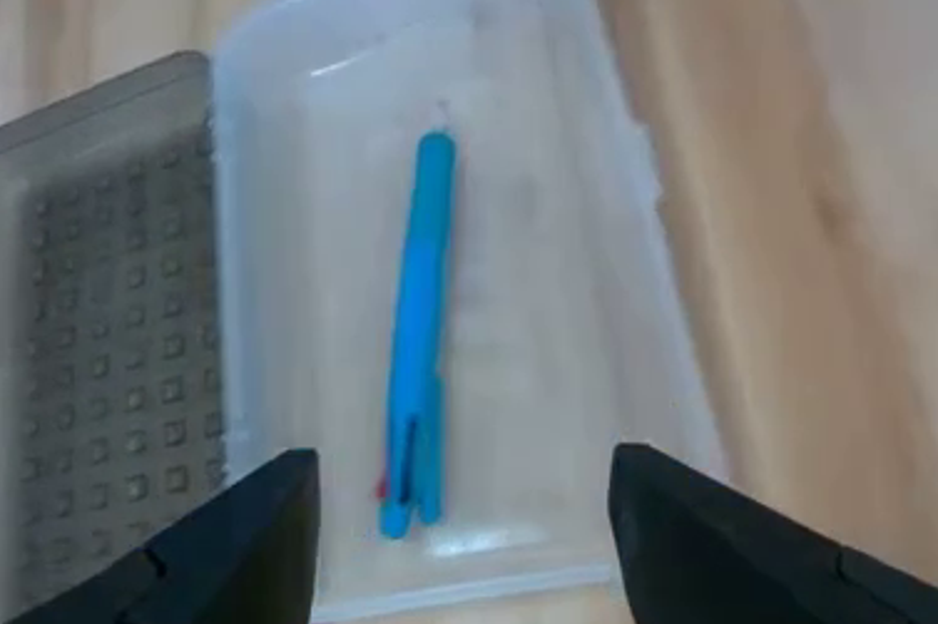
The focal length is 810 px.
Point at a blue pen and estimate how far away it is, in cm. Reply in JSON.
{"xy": [416, 416], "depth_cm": 24.4}
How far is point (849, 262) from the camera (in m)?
0.227
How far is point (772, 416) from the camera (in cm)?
22.2
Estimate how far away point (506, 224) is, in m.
0.270
